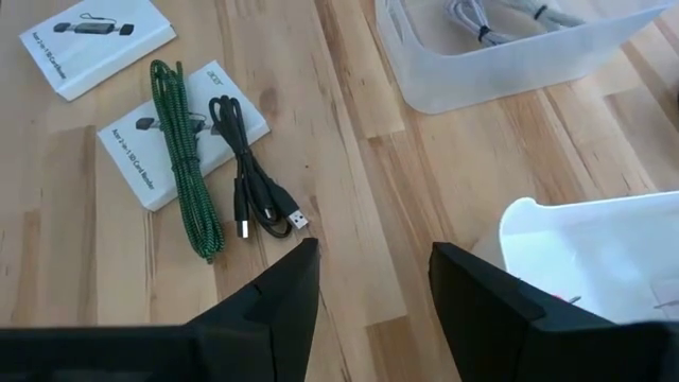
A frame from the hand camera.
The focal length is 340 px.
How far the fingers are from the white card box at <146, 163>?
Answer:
23.6 centimeters
